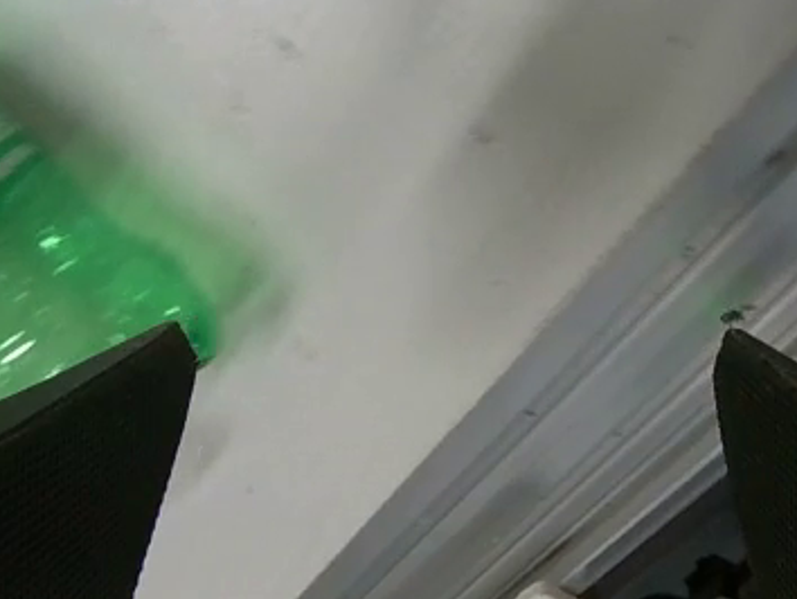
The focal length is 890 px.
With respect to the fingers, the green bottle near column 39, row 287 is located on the left.
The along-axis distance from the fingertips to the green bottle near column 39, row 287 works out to 6.2 centimetres.
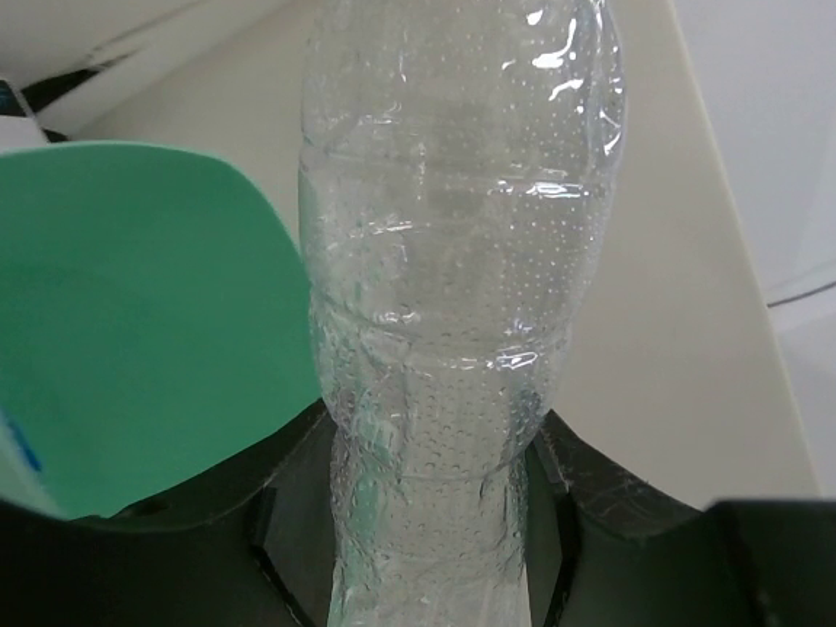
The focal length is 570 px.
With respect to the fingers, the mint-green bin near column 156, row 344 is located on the left.
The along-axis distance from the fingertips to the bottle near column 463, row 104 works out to 4.6 centimetres.
